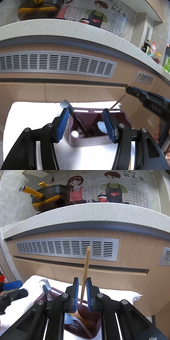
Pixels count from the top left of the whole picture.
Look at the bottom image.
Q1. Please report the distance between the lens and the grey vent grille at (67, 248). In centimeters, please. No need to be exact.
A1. 30 cm

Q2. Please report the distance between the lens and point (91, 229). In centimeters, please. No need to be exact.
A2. 24 cm

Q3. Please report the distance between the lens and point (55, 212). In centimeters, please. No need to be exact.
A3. 22 cm

